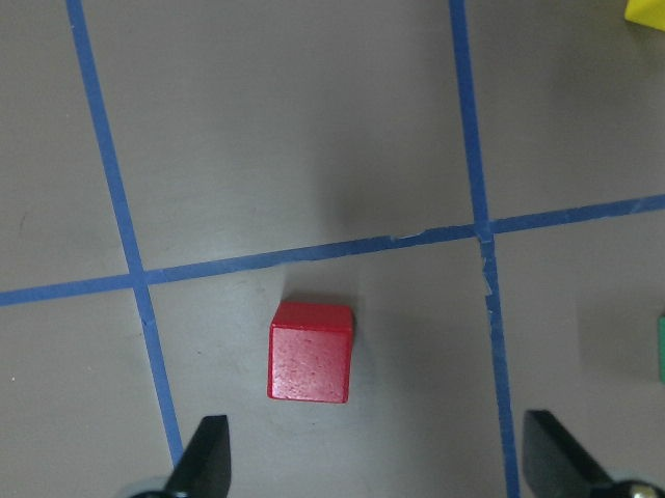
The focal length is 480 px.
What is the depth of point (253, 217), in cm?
32.5
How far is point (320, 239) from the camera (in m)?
0.328
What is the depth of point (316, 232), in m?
0.327
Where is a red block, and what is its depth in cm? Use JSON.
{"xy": [310, 334], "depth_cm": 28.6}
